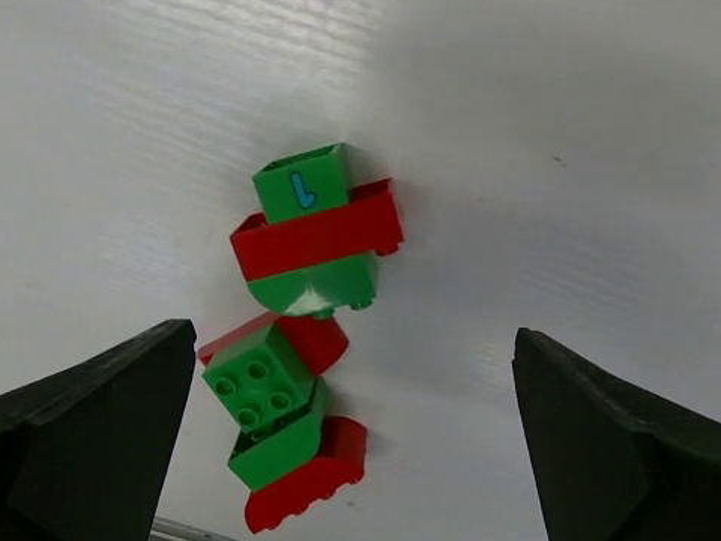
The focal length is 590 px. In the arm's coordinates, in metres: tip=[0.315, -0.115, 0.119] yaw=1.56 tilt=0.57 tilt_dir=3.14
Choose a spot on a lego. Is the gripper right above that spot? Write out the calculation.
Lego: at (265, 454)
Where the gripper would land: (360, 255)
Gap right in the picture ≈ -0.042 m
Gap up in the picture ≈ -0.090 m
Picture right, in the arm's axes = (cos(yaw), sin(yaw)) = (cos(1.56), sin(1.56)) = (0.011, 1.000)
Picture up, in the arm's axes = (-sin(yaw), cos(yaw)) = (-1.000, 0.011)
Move = gap right × picture right + gap up × picture up = -0.042 × (0.011, 1.000) + (-0.090) × (-1.000, 0.011) = (0.090, -0.043) m
New position = tip + move = (0.315, -0.115) + (0.090, -0.043) = (0.405, -0.158) m
Length of the move = √(0.090² + (-0.043)²) = 0.100 m
Lined up (within 0.02 m)? 0.100 ≥ 0.02, so no
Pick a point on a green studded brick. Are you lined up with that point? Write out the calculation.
Green studded brick: at (319, 289)
Where the gripper would land: (360, 255)
Gap right in the picture ≈ -0.016 m
Gap up in the picture ≈ -0.014 m
Picture right, in the arm's axes = (cos(yaw), sin(yaw)) = (cos(1.56), sin(1.56)) = (0.011, 1.000)
Picture up, in the arm's axes = (-sin(yaw), cos(yaw)) = (-1.000, 0.011)
Move = gap right × picture right + gap up × picture up = -0.016 × (0.011, 1.000) + (-0.014) × (-1.000, 0.011) = (0.014, -0.016) m
New position = tip + move = (0.315, -0.115) + (0.014, -0.016) = (0.329, -0.131) m
Length of the move = √(0.014² + (-0.016)²) = 0.021 m
Lined up (within 0.02 m)? 0.021 ≥ 0.02, so no
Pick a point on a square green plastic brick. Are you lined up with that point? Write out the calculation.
Square green plastic brick: at (305, 184)
Where the gripper would land: (360, 255)
Gap right in the picture ≈ -0.020 m
Gap up in the picture ≈ 0.027 m
Picture right, in the arm's axes = (cos(yaw), sin(yaw)) = (cos(1.56), sin(1.56)) = (0.011, 1.000)
Picture up, in the arm's axes = (-sin(yaw), cos(yaw)) = (-1.000, 0.011)
Move = gap right × picture right + gap up × picture up = -0.020 × (0.011, 1.000) + 0.027 × (-1.000, 0.011) = (-0.027, -0.020) m
New position = tip + move = (0.315, -0.115) + (-0.027, -0.020) = (0.288, -0.135) m
Length of the move = √((-0.027)² + (-0.020)²) = 0.034 m
Lined up (within 0.02 m)? 0.034 ≥ 0.02, so no
